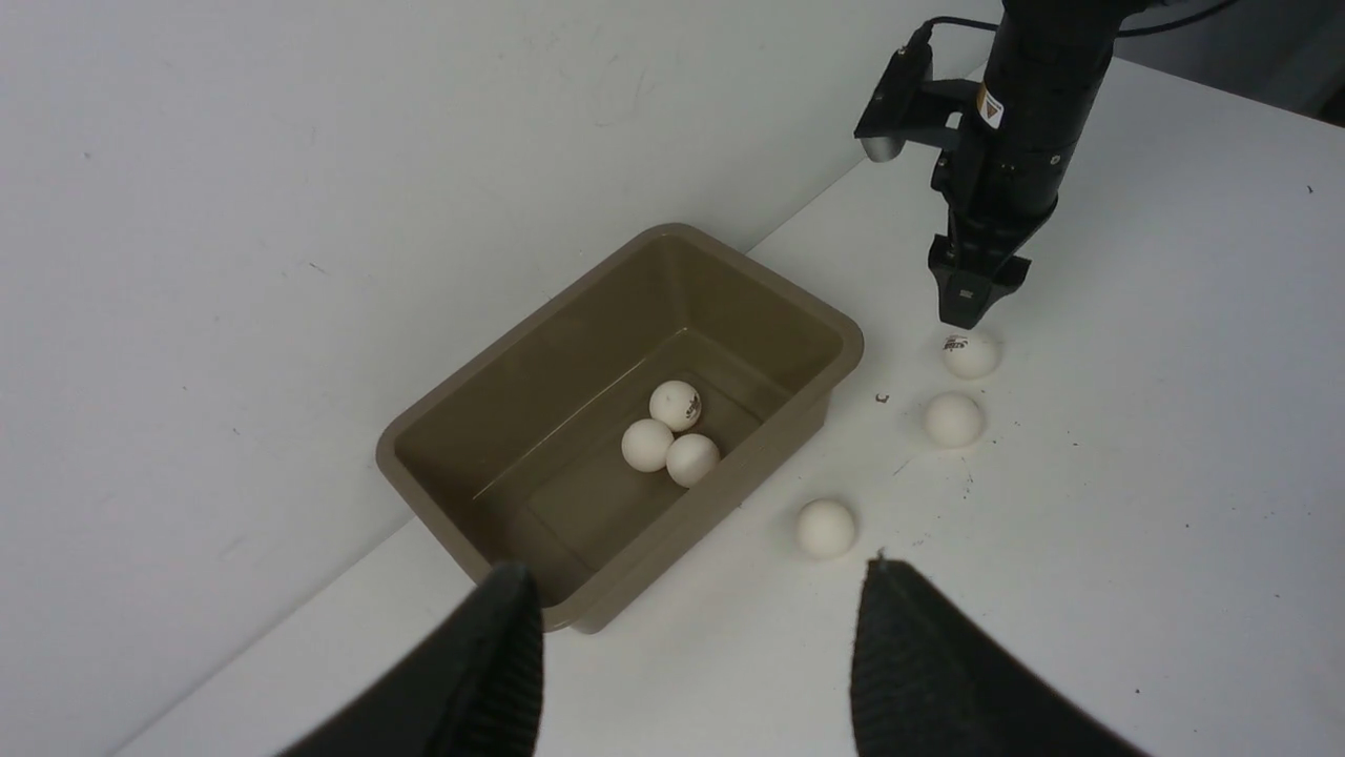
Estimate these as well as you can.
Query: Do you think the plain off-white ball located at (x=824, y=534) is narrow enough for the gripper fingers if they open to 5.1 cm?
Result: yes
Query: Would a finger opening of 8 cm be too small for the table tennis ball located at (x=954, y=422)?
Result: no
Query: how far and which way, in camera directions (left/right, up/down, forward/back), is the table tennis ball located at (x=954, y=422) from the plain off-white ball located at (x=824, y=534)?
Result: 9.5 cm right, 7.2 cm up, 3.5 cm forward
